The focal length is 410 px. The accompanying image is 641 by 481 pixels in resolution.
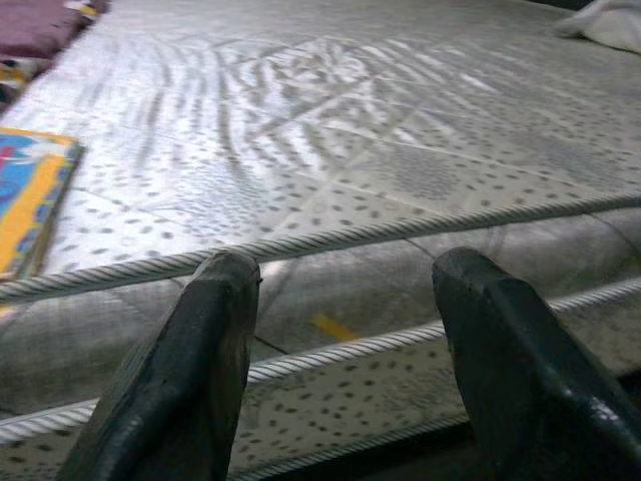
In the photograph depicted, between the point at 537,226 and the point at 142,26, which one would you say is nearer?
the point at 537,226

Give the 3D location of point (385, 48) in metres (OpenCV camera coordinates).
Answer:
(0.112, -0.321, 0.695)

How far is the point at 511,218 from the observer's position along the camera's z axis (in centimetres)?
28.4

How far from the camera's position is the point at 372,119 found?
425mm

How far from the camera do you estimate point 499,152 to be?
0.366 m

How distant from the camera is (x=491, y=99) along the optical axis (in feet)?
1.605

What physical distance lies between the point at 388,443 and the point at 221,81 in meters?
0.454

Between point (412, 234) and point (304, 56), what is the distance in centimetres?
47.1

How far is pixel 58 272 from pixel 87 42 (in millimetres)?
607

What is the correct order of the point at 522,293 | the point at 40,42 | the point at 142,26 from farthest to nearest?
1. the point at 142,26
2. the point at 40,42
3. the point at 522,293

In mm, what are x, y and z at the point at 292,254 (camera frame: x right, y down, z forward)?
(-16, 11, 249)

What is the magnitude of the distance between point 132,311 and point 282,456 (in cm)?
17.8

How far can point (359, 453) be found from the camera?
1.176 feet

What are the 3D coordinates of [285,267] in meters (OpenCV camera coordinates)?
(-0.020, 0.018, 0.245)

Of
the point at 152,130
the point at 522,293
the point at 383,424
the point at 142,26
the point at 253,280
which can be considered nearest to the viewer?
the point at 522,293

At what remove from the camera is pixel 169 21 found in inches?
33.25

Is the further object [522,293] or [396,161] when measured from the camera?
[396,161]

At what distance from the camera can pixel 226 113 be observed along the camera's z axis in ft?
1.415

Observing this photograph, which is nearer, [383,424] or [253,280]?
[253,280]

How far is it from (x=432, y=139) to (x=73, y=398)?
342mm

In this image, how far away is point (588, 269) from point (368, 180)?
0.174 metres

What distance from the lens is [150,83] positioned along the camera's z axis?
508 mm

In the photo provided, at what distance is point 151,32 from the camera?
755 mm
